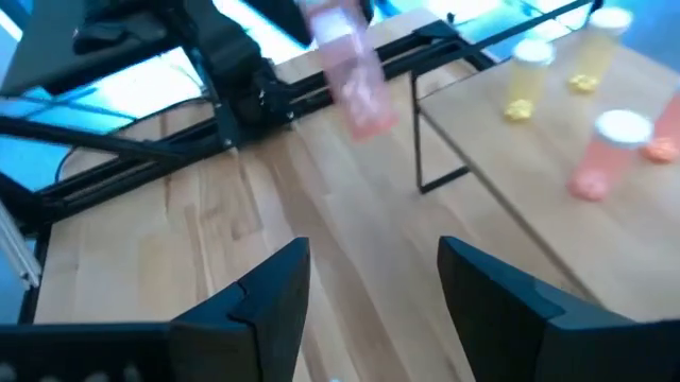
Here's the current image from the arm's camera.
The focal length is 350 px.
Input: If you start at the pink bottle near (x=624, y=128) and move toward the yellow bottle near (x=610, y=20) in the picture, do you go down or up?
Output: up
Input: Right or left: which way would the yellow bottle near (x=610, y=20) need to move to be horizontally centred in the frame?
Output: left
